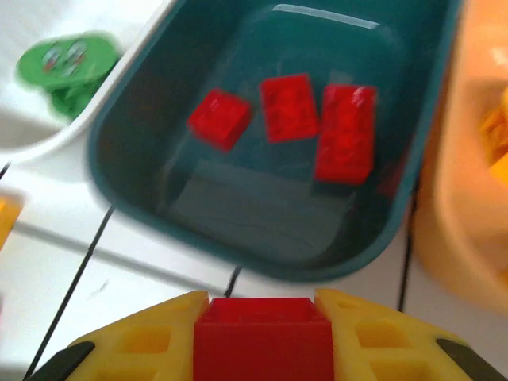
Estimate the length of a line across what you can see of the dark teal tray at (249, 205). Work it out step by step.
Real size: about 16.4 cm
Opposite edges: (125, 74), (421, 153)
Size in the image = sqrt((421 - 125)^2 + (153 - 74)^2) = 306 px
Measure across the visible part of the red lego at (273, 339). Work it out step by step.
Real size: about 2.9 cm
Opposite edges: (194, 339), (332, 339)
Size in the image = 332 - 194 = 138 px
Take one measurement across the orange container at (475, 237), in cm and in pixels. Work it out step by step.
Real size: about 15.1 cm
Opposite edges: (460, 23), (460, 295)
Size in the image = 295 - 23 = 272 px
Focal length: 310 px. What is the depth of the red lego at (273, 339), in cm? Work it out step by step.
Depth = focal length * real size / size in the image = 310 * 2.9 / 138 = 6.5 cm
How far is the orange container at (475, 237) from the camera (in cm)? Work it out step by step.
Depth = focal length * real size / size in the image = 310 * 15.1 / 272 = 17.2 cm
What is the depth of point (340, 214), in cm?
20.3
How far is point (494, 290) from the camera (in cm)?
12.3
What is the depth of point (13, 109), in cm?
26.1
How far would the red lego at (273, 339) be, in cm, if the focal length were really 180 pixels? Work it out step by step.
Depth = focal length * real size / size in the image = 180 * 2.9 / 138 = 3.8 cm
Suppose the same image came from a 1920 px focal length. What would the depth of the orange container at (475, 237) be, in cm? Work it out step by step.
Depth = focal length * real size / size in the image = 1920 * 15.1 / 272 = 106.6 cm
